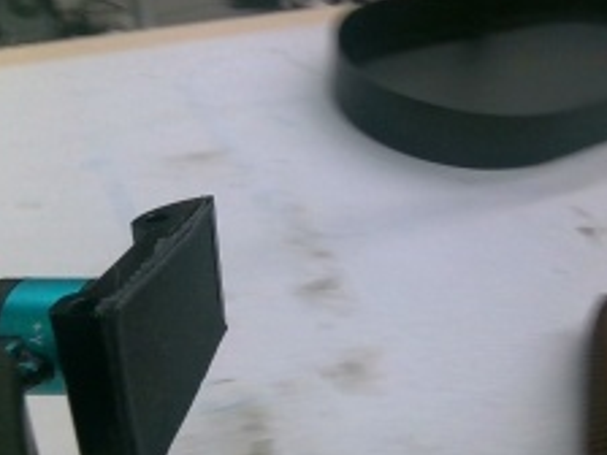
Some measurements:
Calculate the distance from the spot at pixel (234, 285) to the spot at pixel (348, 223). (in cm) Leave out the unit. 5.7
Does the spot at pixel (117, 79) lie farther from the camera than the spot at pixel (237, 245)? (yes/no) Yes
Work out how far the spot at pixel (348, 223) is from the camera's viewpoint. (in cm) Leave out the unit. 24.8
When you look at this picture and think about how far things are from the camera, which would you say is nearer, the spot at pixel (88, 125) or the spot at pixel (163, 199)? spot at pixel (163, 199)
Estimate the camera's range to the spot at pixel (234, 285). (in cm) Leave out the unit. 22.1
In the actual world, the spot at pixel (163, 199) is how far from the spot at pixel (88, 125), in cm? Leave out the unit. 7.5
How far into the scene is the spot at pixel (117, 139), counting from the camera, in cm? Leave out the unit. 29.6
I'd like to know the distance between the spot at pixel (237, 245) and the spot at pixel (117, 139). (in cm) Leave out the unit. 9.9
